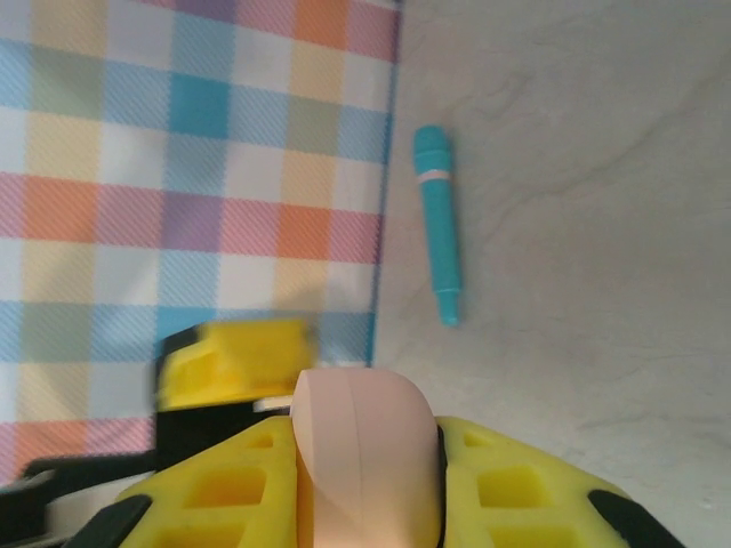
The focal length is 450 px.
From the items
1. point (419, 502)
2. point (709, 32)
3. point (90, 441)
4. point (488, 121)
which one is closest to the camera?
point (419, 502)

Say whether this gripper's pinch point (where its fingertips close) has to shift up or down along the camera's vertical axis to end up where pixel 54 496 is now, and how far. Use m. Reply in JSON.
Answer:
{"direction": "down", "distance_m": 0.042}

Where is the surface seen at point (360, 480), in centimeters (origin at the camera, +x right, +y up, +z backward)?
(0.0, -3.3, -7.3)

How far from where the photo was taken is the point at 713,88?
0.866ft

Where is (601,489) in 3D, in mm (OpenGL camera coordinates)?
(34, -30, -63)

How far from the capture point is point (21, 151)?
1.985ft

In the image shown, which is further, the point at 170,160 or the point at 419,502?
the point at 170,160

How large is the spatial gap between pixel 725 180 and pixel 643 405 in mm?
147

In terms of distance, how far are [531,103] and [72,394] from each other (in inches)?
27.93

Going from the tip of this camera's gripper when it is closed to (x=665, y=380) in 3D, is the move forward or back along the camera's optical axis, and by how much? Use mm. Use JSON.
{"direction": "forward", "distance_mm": 187}

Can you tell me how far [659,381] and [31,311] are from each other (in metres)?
0.738

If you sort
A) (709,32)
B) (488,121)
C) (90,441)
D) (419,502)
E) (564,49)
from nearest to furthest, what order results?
(419,502), (709,32), (564,49), (488,121), (90,441)

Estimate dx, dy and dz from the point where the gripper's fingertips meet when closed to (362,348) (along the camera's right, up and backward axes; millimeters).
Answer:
(3, -95, -707)

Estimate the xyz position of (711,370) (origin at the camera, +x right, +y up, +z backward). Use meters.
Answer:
(0.202, -0.055, -0.255)

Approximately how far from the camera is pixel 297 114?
0.727m

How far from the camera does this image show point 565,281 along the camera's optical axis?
0.362m

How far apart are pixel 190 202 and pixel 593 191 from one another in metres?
0.557

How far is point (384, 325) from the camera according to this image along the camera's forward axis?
700 mm

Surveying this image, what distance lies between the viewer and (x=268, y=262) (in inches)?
28.74

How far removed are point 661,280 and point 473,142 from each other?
0.269 m

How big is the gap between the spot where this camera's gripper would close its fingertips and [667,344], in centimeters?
26.8

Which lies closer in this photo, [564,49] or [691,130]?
[691,130]

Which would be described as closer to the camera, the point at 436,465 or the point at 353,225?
the point at 436,465

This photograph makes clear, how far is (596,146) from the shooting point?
0.340 m

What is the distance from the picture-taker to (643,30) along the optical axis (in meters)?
0.309

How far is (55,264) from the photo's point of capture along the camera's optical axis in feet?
2.066

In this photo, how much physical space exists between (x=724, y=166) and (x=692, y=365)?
4.64 inches
